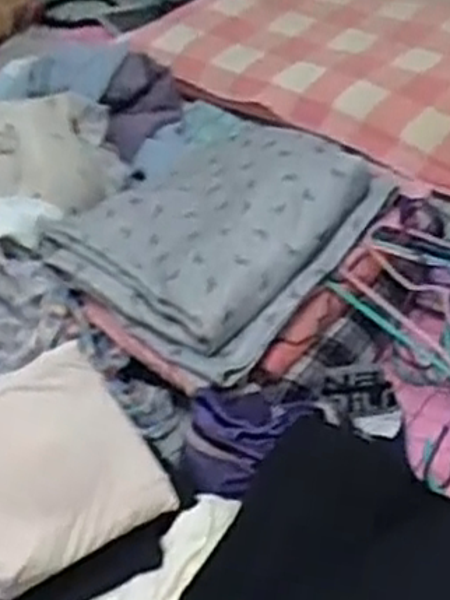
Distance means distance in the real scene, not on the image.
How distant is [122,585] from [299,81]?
0.814 meters

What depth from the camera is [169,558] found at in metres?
0.719

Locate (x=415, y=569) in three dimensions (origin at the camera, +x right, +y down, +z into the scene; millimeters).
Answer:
(143, 203, 689)

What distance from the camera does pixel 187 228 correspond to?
88.2cm

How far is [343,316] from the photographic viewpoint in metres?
0.860

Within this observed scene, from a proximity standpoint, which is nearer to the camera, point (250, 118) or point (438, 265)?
point (438, 265)

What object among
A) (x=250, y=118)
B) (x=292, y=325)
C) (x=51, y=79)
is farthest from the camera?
(x=250, y=118)

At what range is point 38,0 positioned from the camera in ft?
5.271

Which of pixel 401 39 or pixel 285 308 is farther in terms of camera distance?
pixel 401 39

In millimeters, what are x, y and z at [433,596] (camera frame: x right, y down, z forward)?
(155, 220, 679)

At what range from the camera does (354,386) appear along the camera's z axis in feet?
2.636

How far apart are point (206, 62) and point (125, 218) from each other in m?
0.513

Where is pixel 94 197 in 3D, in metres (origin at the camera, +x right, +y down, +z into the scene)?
(-0.137, -0.106, 0.990)

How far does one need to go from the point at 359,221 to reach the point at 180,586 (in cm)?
38.3

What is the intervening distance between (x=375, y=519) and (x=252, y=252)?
0.855 ft

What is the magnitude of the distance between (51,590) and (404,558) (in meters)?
0.269

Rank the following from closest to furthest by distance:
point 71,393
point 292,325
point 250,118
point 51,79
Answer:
point 71,393
point 292,325
point 51,79
point 250,118

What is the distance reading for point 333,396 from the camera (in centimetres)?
80.4

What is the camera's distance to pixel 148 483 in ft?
2.374

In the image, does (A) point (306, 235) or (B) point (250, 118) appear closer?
(A) point (306, 235)

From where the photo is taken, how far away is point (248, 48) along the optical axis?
4.436ft

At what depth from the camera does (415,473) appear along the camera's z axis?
747 mm

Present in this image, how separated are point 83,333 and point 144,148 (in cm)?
38.1
